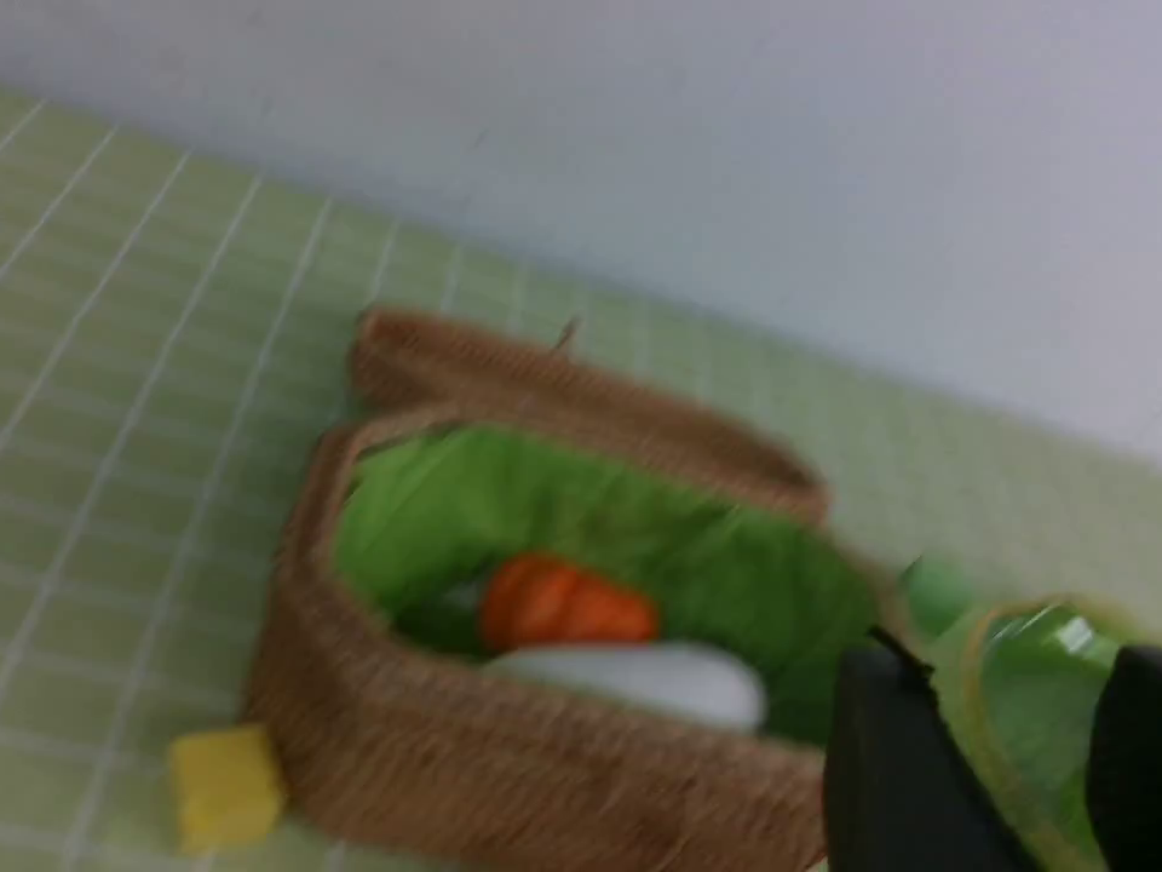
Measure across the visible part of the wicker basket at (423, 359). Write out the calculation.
True span ≈ 25.6 cm
Edge pixels: (358, 334), (785, 449)
Apparent span = √((785 - 358)² + (449 - 334)²) = 442 px
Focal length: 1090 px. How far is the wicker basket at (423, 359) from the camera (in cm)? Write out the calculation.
Depth = focal length · true span / apparent span = 1090 · 25.6 / 442 = 63.1 cm
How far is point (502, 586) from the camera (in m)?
0.495
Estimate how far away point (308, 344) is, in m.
0.628
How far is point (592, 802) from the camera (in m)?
0.417
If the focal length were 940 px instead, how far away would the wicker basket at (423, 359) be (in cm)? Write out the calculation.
Depth = focal length · true span / apparent span = 940 · 25.6 / 442 = 54.4 cm
